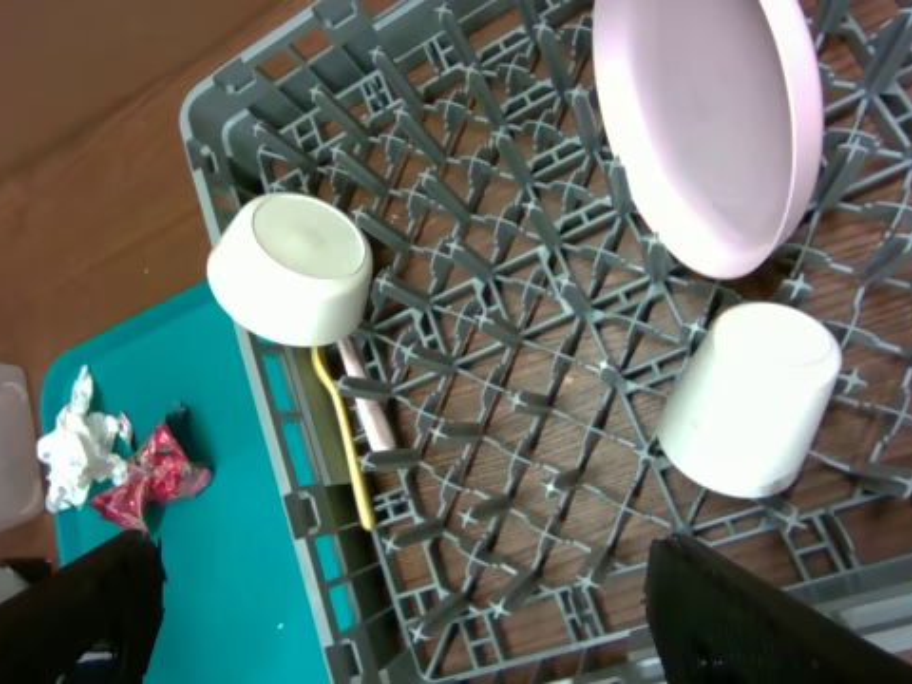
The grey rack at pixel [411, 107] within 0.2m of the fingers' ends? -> no
